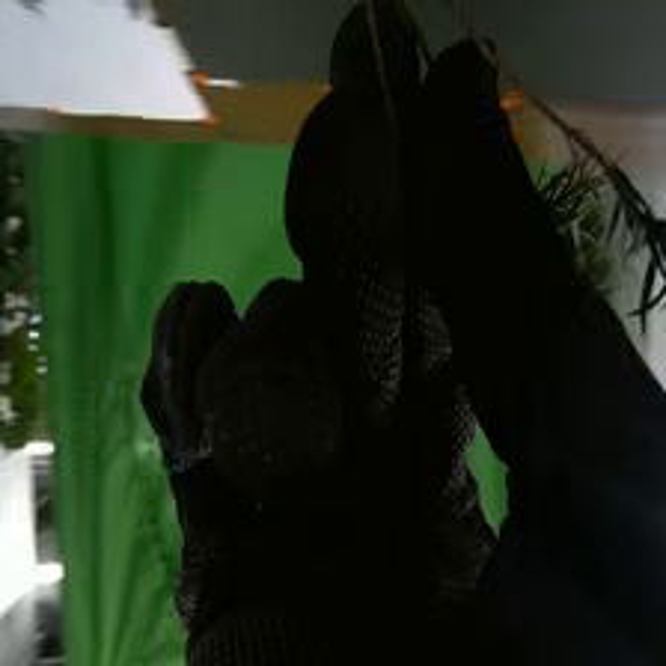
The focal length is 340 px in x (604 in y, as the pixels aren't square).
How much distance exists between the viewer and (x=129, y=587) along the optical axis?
124.7cm

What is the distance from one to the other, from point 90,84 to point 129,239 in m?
1.068

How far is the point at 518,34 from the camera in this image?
0.220m

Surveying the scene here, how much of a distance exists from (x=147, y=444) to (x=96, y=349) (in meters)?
0.258

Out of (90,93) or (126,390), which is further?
(126,390)

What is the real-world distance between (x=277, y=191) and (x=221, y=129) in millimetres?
918

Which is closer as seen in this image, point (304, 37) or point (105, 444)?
point (304, 37)

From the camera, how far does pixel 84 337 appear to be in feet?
3.884

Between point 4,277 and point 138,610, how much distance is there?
1.849 metres

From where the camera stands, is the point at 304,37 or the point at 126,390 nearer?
the point at 304,37

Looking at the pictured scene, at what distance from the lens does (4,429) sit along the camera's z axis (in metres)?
2.278

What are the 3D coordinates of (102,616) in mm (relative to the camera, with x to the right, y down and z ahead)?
(-883, 609, 1257)

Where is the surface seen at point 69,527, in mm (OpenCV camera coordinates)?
(-978, 407, 1221)

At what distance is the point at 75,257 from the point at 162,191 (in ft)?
1.042

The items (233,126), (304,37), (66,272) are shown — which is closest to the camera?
(304,37)

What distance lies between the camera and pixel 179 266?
1224 mm

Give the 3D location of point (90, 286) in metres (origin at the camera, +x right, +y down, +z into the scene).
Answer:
(-0.876, -0.088, 1.188)

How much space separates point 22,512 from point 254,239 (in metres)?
3.114

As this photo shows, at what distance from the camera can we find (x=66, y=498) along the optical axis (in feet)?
3.962

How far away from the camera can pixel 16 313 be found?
2.216 meters

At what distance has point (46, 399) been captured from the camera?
119.1cm

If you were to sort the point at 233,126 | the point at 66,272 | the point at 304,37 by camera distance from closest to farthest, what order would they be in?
the point at 304,37 → the point at 233,126 → the point at 66,272

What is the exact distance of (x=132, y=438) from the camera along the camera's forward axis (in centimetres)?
122.3
